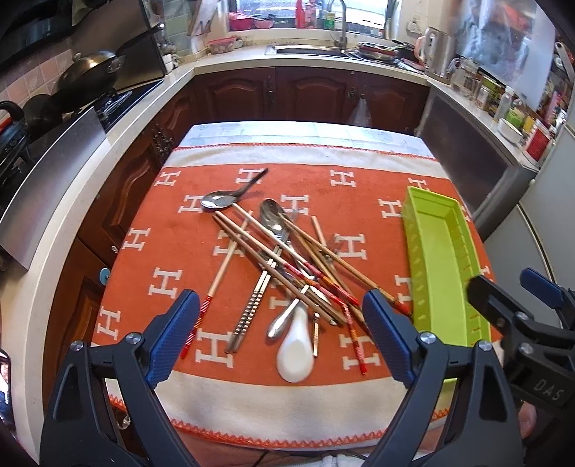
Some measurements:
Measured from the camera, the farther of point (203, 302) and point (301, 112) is point (301, 112).
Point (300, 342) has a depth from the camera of 230 mm.
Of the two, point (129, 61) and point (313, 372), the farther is point (129, 61).
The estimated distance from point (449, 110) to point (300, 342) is 1047 mm.
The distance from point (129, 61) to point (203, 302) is 964 mm.
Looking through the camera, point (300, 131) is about 518 mm away.
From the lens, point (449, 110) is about 681 mm away.
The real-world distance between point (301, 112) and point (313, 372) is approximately 1008 mm.
